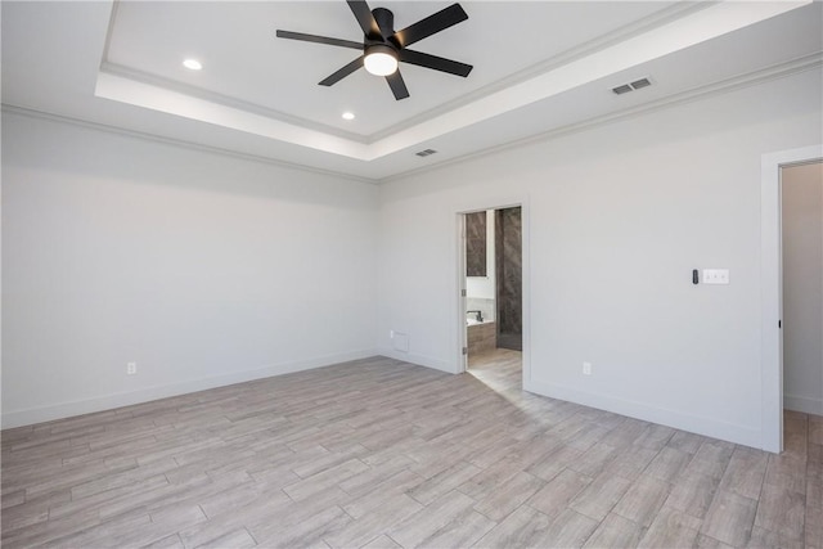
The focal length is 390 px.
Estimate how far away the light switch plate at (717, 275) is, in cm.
310.4
